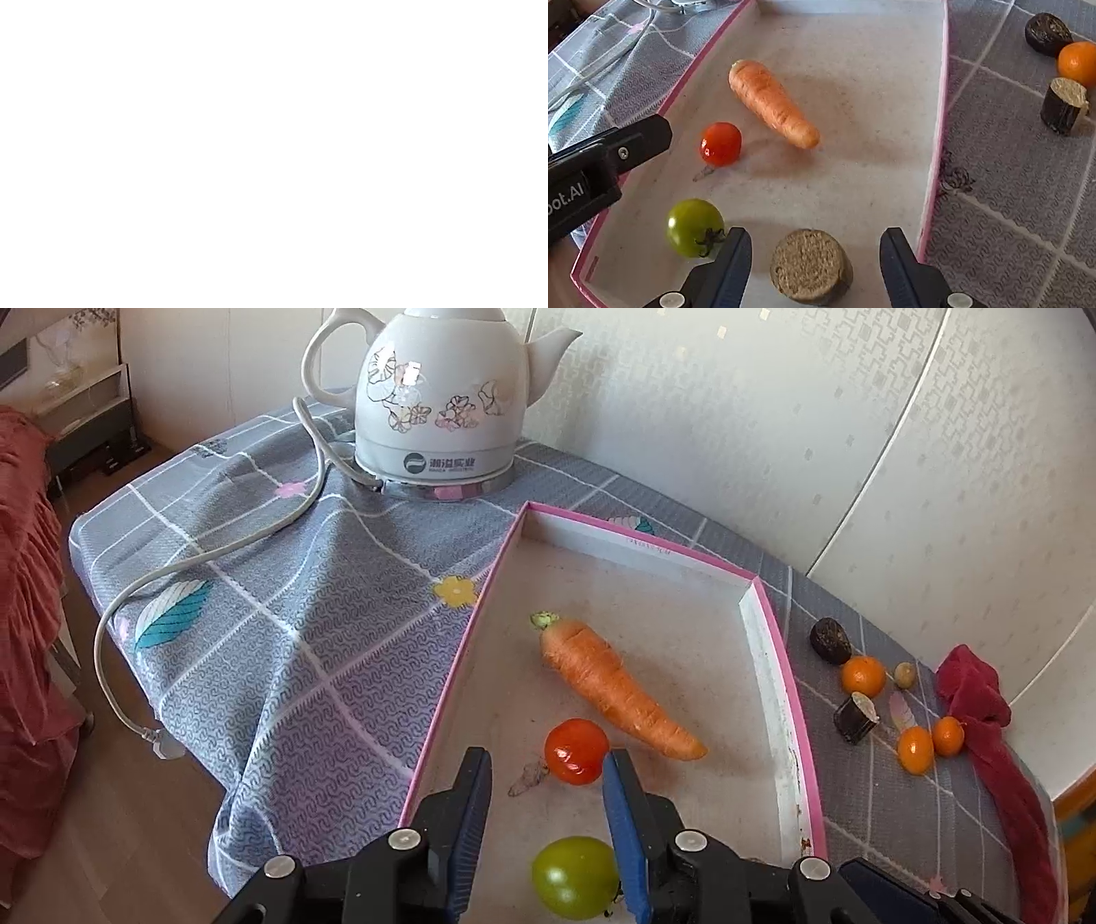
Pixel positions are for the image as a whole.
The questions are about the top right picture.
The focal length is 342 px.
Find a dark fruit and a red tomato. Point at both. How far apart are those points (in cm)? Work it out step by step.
Dark fruit: at (1047, 34), depth ≈ 20.9 cm
Red tomato: at (721, 143), depth ≈ 20.8 cm
Offset in the image plane ≈ 25.3 cm
Depth offset = 20.9 − 20.8 = 0.1 cm
Straight-line distance = √(offset in the image plane² + depth offset²) = √(25.3² + 0.1²) = 25.3 cm
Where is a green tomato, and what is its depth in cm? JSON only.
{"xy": [694, 228], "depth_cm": 16.5}
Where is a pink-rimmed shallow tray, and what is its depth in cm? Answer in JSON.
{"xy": [943, 90], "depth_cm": 18.3}
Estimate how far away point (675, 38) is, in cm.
34.6
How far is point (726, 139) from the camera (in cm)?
20.8
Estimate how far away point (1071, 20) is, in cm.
24.2
